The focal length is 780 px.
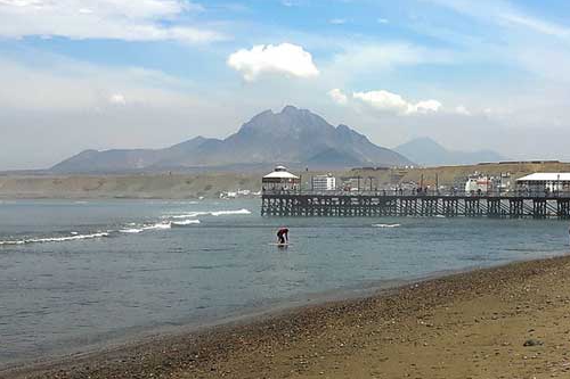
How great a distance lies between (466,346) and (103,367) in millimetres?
6648

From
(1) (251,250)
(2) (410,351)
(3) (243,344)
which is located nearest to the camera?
(2) (410,351)

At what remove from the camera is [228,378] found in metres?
12.0

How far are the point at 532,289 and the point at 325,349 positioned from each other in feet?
27.7

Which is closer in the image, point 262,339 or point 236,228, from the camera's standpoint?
point 262,339

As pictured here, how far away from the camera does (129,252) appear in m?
45.9

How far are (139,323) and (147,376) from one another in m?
7.78

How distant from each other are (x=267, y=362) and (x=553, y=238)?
47852 millimetres

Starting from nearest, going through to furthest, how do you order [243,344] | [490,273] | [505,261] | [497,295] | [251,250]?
[243,344]
[497,295]
[490,273]
[505,261]
[251,250]

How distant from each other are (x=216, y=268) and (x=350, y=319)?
60.0 ft

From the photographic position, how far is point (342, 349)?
13.5 meters

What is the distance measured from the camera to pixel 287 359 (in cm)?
1321

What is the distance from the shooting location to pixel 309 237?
195ft

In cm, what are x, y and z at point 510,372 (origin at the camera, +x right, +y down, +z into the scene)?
(296, 242, 1015)

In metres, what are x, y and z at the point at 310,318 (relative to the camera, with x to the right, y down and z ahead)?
(0.62, 3.13, 18.82)

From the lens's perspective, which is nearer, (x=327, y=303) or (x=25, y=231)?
(x=327, y=303)

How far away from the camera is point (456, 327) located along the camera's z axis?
48.8ft

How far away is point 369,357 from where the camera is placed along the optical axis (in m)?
12.5

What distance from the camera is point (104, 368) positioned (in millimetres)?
14311

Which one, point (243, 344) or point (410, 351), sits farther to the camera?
point (243, 344)

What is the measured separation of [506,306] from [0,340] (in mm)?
11699

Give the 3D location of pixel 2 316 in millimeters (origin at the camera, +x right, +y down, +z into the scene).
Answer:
(-7880, 3568, 21881)

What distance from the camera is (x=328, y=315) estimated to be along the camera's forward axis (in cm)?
1887
